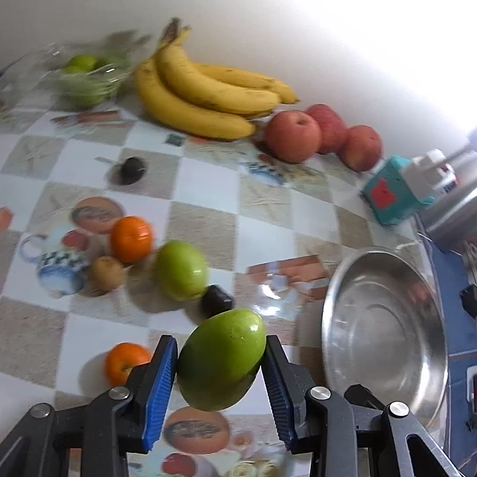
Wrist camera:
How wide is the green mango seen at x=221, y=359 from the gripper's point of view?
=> Roughly 3.2 cm.
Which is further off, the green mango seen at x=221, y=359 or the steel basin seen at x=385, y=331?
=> The steel basin.
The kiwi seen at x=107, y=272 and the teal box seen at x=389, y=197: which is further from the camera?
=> The teal box.
